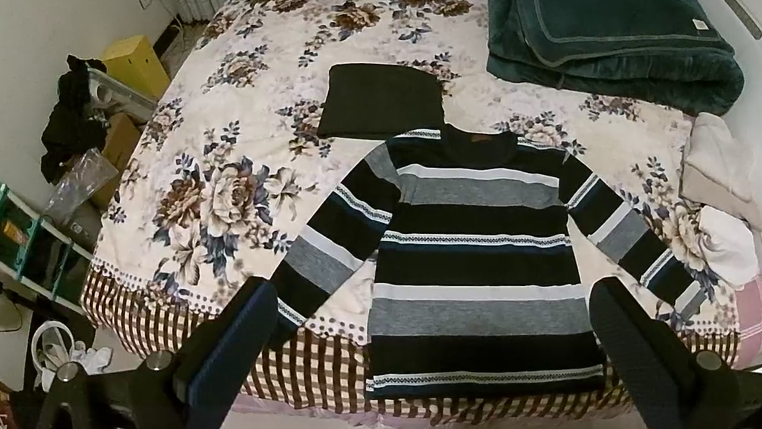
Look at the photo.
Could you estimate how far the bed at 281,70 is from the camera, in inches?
41.1 in or so.
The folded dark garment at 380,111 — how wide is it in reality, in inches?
Just about 11.8 in.
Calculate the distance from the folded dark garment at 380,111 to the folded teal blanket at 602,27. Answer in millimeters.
roughly 637 mm
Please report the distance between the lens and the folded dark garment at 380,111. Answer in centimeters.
Somewhere near 93.1 cm.
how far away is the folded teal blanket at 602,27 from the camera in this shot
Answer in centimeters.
89.7 cm.
